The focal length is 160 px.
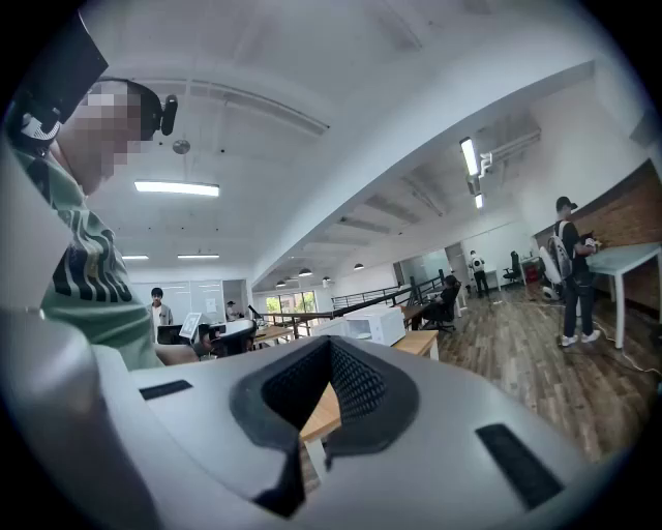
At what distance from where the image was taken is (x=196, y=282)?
4314 millimetres

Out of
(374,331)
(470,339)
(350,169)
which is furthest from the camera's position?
(470,339)

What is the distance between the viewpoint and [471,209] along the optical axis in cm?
451.2

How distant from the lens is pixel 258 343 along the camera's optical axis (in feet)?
6.65

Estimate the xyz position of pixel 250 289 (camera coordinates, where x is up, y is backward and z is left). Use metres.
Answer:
(-0.978, -5.466, 3.018)

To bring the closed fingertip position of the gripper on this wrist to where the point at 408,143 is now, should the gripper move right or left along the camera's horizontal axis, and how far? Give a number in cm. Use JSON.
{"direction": "right", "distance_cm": 63.7}

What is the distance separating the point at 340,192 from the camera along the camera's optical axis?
5.487 feet

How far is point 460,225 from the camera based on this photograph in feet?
16.08

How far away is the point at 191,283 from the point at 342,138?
19.371 ft

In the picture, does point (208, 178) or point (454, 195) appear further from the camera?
point (454, 195)

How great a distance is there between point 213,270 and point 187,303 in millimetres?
1434

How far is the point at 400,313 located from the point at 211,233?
5.56 metres

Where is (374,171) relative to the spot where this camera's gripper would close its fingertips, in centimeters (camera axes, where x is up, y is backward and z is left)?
(90.4, -119.3, -41.1)

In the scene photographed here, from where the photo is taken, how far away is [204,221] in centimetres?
356.2

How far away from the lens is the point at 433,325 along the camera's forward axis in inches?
105.52

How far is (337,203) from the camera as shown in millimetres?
1713

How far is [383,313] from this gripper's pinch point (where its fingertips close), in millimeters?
1131

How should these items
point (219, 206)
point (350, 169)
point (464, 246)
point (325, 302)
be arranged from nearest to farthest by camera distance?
point (350, 169), point (219, 206), point (464, 246), point (325, 302)

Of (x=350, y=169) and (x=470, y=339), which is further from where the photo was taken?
(x=470, y=339)

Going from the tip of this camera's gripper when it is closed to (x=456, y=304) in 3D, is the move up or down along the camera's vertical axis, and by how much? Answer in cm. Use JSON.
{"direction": "down", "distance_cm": 93.7}

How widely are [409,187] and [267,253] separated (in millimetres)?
4163

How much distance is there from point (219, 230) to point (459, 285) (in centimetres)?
630.7

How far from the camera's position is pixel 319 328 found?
3.848 feet

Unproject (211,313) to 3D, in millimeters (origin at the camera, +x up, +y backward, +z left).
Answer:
(-1675, -4383, 4019)

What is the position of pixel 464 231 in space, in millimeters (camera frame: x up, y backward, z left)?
(1206, -4796, -5044)

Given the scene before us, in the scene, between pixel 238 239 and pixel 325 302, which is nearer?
pixel 238 239

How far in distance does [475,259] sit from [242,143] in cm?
654.5
